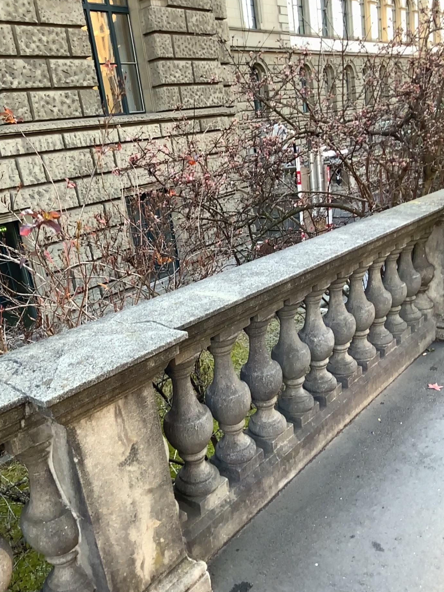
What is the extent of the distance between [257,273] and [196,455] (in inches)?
31.2

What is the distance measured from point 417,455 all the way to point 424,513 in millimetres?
421

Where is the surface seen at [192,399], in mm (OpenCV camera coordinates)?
(-118, 410, 2025)

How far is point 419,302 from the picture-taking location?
3743 mm

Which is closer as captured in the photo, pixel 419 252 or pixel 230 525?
pixel 230 525

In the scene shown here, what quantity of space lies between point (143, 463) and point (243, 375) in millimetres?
765

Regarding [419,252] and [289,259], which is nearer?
[289,259]

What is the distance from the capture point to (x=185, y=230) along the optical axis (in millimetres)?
2597

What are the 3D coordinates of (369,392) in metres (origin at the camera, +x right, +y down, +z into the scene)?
(0.89, 0.59, 3.12)

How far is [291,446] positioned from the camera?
8.36 ft

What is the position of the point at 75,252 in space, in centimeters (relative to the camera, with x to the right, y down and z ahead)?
(-62, -18, 216)

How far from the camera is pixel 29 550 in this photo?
212 centimetres

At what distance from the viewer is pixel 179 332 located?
5.39ft

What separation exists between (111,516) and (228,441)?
2.63ft

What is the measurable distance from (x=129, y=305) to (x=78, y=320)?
0.26m

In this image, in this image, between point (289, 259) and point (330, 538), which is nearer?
point (330, 538)

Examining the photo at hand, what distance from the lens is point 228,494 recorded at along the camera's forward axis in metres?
2.20

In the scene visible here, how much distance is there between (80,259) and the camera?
2.09 meters

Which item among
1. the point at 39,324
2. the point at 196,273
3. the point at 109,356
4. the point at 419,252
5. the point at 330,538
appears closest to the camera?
the point at 109,356

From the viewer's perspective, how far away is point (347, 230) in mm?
2943

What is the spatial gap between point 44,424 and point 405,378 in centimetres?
261

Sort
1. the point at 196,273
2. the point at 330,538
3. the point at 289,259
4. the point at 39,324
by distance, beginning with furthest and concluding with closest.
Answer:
1. the point at 196,273
2. the point at 289,259
3. the point at 330,538
4. the point at 39,324

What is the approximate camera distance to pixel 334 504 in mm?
2312
